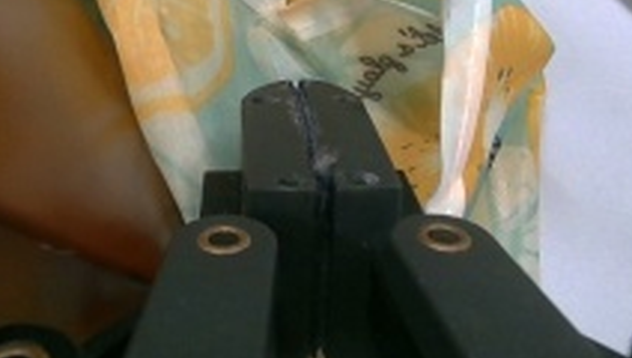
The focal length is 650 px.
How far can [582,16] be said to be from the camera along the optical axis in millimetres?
145

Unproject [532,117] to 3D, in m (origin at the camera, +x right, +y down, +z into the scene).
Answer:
(0.041, -0.012, 0.128)

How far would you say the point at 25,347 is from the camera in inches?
2.35

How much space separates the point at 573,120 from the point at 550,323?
82 millimetres

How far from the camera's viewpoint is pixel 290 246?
0.260ft

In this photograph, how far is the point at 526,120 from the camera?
127 millimetres

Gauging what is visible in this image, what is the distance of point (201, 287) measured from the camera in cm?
6.5

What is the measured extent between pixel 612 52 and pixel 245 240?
10.3 cm

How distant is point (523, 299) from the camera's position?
0.066 meters

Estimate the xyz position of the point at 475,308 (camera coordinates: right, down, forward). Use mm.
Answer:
(15, 12, 65)

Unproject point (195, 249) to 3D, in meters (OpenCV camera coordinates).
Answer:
(-0.013, 0.007, 0.070)

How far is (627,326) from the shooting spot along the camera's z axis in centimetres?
11.9

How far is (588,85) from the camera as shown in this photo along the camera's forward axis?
0.138 m

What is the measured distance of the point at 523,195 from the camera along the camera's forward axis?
12.5 centimetres
